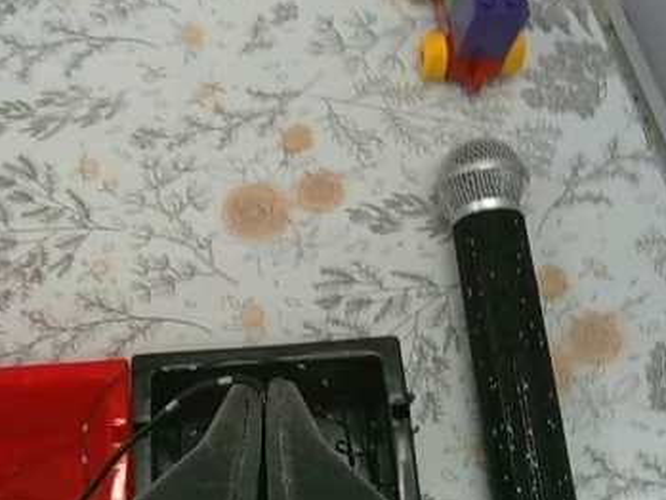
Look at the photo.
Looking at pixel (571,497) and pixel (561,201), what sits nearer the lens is pixel (571,497).
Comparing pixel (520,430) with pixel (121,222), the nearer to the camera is pixel (520,430).
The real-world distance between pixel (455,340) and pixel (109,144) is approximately 9.5 in.
